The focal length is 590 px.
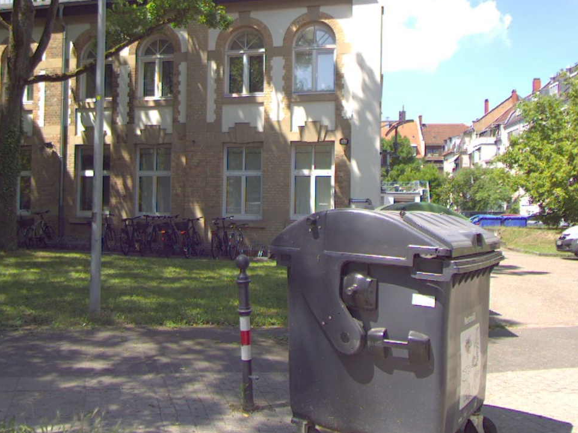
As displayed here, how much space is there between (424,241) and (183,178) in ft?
51.1

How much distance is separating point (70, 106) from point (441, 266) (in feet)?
58.7

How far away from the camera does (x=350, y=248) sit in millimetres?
3180

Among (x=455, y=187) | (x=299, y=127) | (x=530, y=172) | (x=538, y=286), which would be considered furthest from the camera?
(x=455, y=187)

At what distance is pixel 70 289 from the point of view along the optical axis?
7.78m

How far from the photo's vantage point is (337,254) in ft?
10.7

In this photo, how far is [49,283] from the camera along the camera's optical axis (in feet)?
27.3

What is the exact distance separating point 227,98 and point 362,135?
421cm

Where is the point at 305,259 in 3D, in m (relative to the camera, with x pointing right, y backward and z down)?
(0.08, -3.31, 0.22)

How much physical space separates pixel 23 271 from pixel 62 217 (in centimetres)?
973

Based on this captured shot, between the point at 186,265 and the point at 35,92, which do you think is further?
the point at 35,92

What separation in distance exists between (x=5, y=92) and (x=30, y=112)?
21.5 ft

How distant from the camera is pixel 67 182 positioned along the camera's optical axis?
61.2 feet

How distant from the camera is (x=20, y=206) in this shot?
63.0 feet

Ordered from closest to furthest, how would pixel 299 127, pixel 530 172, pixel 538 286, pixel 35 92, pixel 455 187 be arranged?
pixel 538 286 < pixel 299 127 < pixel 35 92 < pixel 530 172 < pixel 455 187

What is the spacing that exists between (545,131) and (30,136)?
2371 cm

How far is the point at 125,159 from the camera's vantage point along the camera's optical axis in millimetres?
18370

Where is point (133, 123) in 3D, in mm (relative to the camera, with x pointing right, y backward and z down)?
(-4956, -18340, -2857)

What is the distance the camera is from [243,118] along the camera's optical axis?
704 inches

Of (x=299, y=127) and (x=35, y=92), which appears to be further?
(x=35, y=92)

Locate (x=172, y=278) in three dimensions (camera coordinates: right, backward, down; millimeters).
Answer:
(-1833, -9163, 940)

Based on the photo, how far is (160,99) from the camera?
59.7 feet
